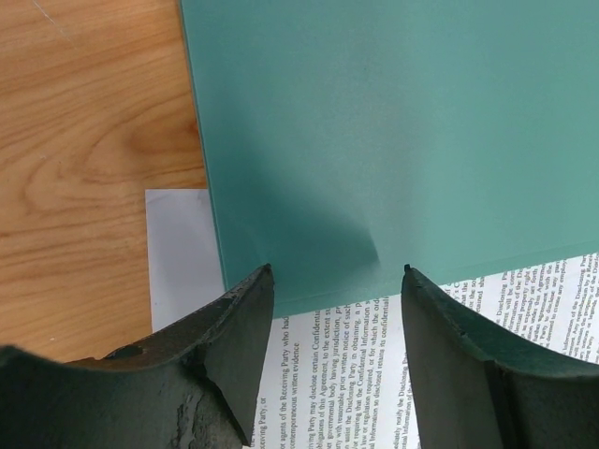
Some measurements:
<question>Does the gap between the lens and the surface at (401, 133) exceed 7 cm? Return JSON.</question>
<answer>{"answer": true}</answer>
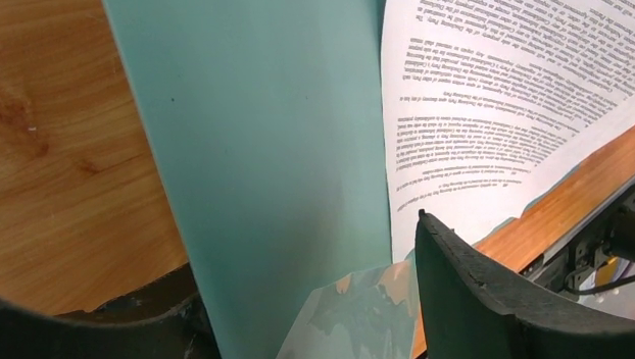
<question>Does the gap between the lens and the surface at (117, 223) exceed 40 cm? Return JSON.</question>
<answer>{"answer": false}</answer>
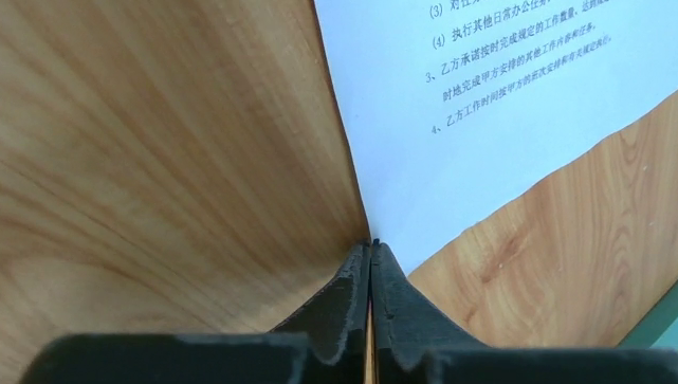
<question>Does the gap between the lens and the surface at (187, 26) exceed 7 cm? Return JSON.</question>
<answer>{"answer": true}</answer>
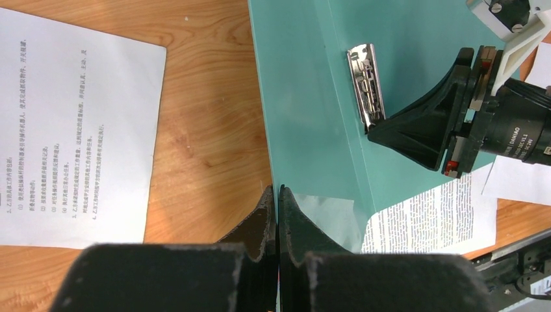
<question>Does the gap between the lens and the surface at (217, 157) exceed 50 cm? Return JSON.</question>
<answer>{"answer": false}</answer>
